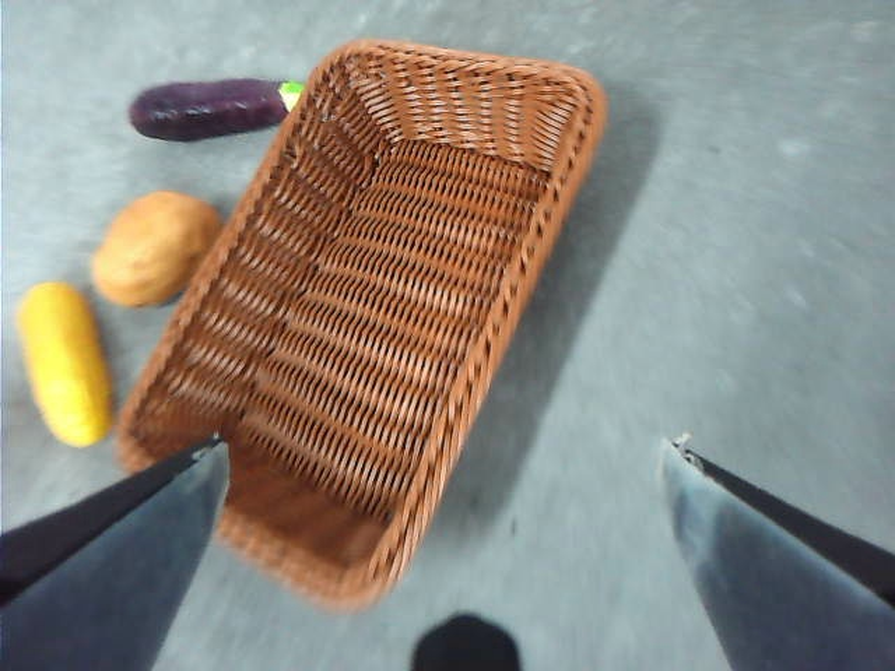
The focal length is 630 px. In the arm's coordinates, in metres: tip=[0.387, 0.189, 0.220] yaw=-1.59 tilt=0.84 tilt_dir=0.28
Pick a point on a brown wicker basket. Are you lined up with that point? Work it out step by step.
Brown wicker basket: at (337, 336)
Spot straight below the gripper: (578, 546)
Offset right in the picture ~ -0.131 m
Offset up in the picture ~ 0.118 m
Picture right, in the arm's axes = (cos(yaw), sin(yaw)) = (cos(-1.59), sin(-1.59)) = (-0.019, -1.000)
Picture up, in the arm's axes = (-sin(yaw), cos(yaw)) = (1.000, -0.019)
Move = offset right * picture right + offset up * picture up = -0.131 * (-0.019, -1.000) + 0.118 * (1.000, -0.019) = (0.120, 0.129) m
New position = tip + move = (0.387, 0.189) + (0.120, 0.129) = (0.507, 0.318) m
Length of the move = sqrt(0.120**2 + 0.129**2) = 0.176 m
Lined up (within 0.02 m)? 0.176 >= 0.02, so no
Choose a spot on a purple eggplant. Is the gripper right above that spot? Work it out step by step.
Purple eggplant: at (185, 111)
Spot straight below the gripper: (578, 546)
Offset right in the picture ~ -0.250 m
Offset up in the picture ~ 0.292 m
Picture right, in the arm's axes = (cos(yaw), sin(yaw)) = (cos(-1.59), sin(-1.59)) = (-0.019, -1.000)
Picture up, in the arm's axes = (-sin(yaw), cos(yaw)) = (1.000, -0.019)
Move = offset right * picture right + offset up * picture up = -0.250 * (-0.019, -1.000) + 0.292 * (1.000, -0.019) = (0.297, 0.244) m
New position = tip + move = (0.387, 0.189) + (0.297, 0.244) = (0.684, 0.433) m
Length of the move = sqrt(0.297**2 + 0.244**2) = 0.384 m
Lined up (within 0.02 m)? 0.384 >= 0.02, so no
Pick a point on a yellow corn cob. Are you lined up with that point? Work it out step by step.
Yellow corn cob: at (58, 327)
Spot straight below the gripper: (578, 546)
Offset right in the picture ~ -0.329 m
Offset up in the picture ~ 0.140 m
Picture right, in the arm's axes = (cos(yaw), sin(yaw)) = (cos(-1.59), sin(-1.59)) = (-0.019, -1.000)
Picture up, in the arm's axes = (-sin(yaw), cos(yaw)) = (1.000, -0.019)
Move = offset right * picture right + offset up * picture up = -0.329 * (-0.019, -1.000) + 0.140 * (1.000, -0.019) = (0.146, 0.326) m
New position = tip + move = (0.387, 0.189) + (0.146, 0.326) = (0.533, 0.515) m
Length of the move = sqrt(0.146**2 + 0.326**2) = 0.357 m
Lined up (within 0.02 m)? 0.357 >= 0.02, so no
